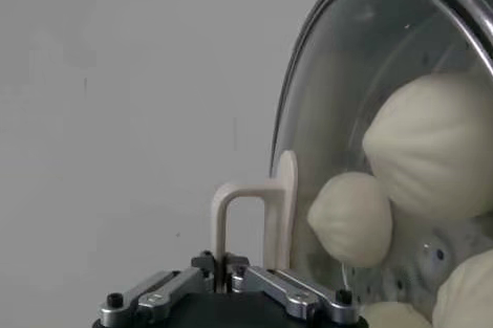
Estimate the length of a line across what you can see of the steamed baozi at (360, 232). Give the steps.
Physical size: about 7.1 cm
Edges: (330, 180), (378, 262)
Size in pixels = sqrt((378 - 330)^2 + (262 - 180)^2) = 95 px
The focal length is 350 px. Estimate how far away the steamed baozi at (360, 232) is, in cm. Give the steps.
Depth = focal length * physical size / size in pixels = 350 * 7.1 / 95 = 26.2 cm
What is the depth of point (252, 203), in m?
0.524
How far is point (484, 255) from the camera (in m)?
0.137
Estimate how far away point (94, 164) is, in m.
0.508
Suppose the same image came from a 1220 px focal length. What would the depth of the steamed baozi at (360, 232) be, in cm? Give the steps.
Depth = focal length * physical size / size in pixels = 1220 * 7.1 / 95 = 91.2 cm
